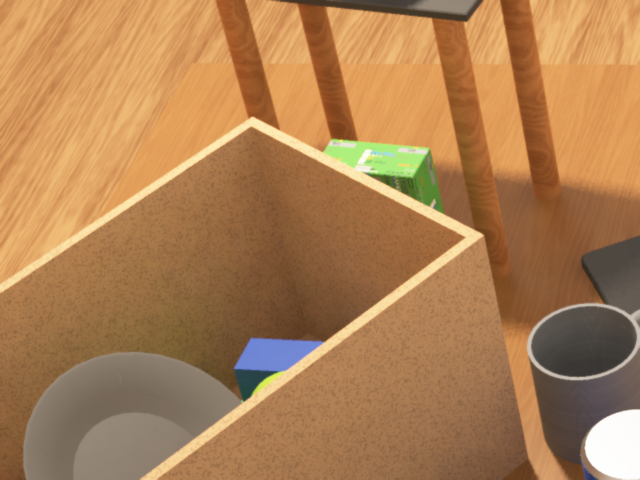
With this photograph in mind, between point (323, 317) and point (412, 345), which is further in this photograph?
point (323, 317)

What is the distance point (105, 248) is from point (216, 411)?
0.492ft

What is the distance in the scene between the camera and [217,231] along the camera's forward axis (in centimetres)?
158.7

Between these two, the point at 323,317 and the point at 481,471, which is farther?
the point at 323,317

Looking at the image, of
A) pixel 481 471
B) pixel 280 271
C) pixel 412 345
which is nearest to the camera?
pixel 412 345

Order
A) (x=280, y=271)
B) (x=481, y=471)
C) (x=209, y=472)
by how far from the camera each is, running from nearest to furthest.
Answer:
(x=209, y=472) → (x=481, y=471) → (x=280, y=271)

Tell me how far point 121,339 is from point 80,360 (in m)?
0.039

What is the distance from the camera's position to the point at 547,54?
304.1cm

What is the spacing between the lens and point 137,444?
1462mm

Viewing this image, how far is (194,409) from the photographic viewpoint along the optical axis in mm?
1489

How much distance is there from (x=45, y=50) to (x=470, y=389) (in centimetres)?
202.8

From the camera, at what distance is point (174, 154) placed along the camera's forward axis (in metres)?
1.957

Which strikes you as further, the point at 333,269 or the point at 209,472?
the point at 333,269

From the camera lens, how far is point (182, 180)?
154.3 centimetres

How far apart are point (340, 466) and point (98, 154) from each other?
5.735ft

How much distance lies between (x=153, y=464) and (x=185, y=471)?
6.65 inches

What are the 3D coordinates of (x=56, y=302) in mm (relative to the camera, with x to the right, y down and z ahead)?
(-197, 47, 1505)

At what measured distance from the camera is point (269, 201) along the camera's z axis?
161.3cm

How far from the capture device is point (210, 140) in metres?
1.963

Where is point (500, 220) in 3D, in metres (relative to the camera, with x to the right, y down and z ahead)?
(0.151, -0.016, 1.680)

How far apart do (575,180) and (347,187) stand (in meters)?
0.358

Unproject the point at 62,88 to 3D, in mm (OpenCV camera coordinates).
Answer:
(-416, -245, 3252)

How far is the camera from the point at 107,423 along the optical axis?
4.796 ft
